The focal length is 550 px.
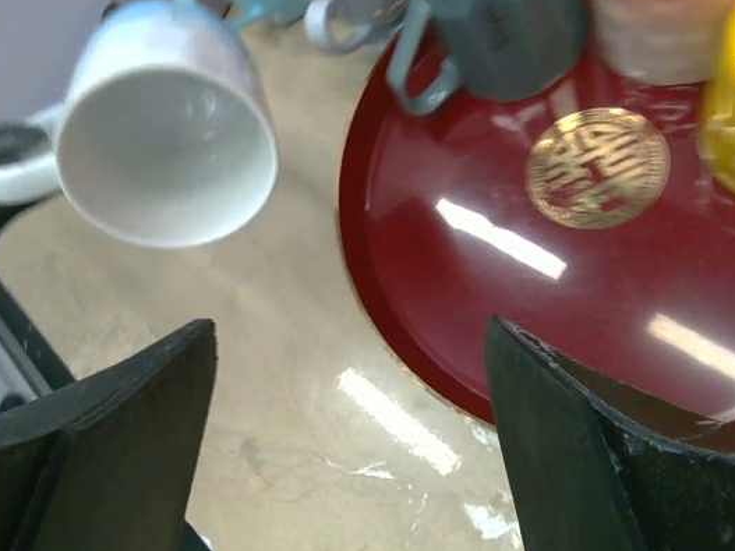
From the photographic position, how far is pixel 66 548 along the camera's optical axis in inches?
2.85

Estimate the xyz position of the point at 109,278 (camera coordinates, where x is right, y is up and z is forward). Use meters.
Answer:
(-0.226, -0.002, 0.473)

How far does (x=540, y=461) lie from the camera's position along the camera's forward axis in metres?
0.10

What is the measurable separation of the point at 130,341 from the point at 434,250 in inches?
10.59

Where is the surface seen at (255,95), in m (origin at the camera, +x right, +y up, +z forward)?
(-0.046, 0.075, 0.224)

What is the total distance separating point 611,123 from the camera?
0.30m

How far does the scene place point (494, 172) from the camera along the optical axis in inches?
12.96

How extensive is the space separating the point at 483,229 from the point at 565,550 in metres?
0.25

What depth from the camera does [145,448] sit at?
98 millimetres

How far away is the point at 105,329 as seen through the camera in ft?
1.51

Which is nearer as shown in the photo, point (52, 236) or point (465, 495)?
point (465, 495)

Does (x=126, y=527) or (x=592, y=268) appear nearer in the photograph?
(x=126, y=527)

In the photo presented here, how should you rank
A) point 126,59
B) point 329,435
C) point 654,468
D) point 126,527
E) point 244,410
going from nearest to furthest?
1. point 654,468
2. point 126,527
3. point 126,59
4. point 329,435
5. point 244,410

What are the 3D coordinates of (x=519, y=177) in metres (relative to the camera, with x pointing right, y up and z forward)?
(0.088, 0.057, 0.321)

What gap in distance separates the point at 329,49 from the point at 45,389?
39.4 cm

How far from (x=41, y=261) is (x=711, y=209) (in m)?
0.55

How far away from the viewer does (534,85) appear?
12.49 inches

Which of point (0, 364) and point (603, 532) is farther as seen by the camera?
point (0, 364)

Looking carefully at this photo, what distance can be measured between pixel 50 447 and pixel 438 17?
0.27 m

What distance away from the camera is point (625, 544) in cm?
7.3

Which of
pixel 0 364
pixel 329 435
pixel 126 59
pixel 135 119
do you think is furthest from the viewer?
pixel 0 364

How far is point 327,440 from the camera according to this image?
346 mm

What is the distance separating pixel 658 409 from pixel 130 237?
0.21 m
